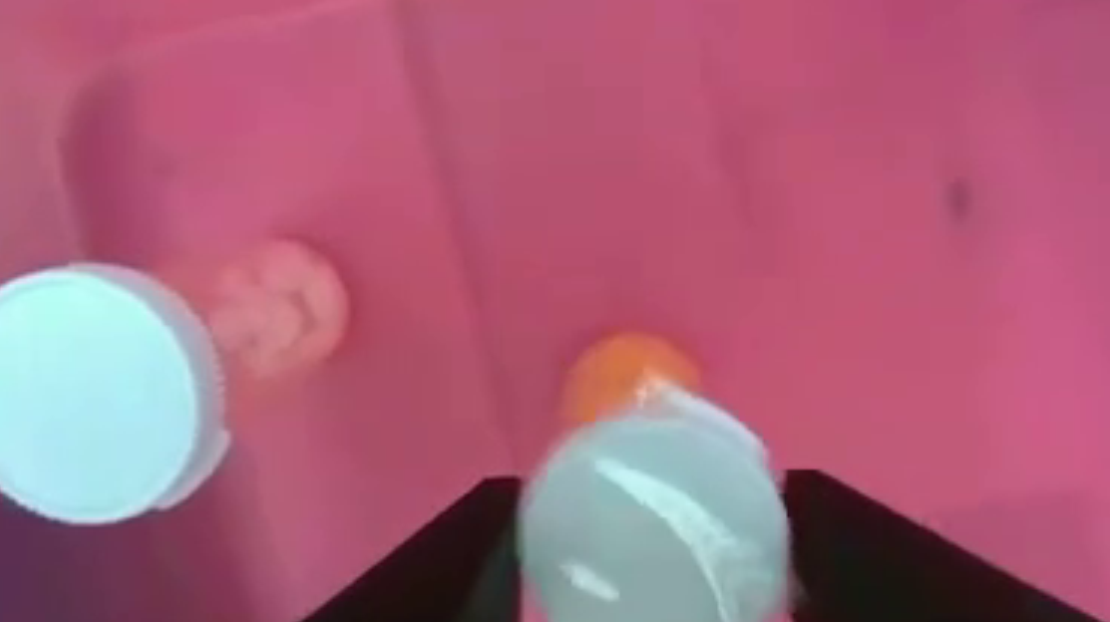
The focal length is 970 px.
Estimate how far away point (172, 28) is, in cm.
15.2
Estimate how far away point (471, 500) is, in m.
0.098
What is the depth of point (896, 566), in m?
0.079
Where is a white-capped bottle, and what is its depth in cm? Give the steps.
Pixel: (650, 530)
Edges: (522, 506), (782, 506)
Apparent span = 782 − 522 = 260 px
Physical span ≈ 2.4 cm
Distance from the camera = focal length × physical span ÷ apparent span = 970 × 2.4 ÷ 260 = 9.0 cm
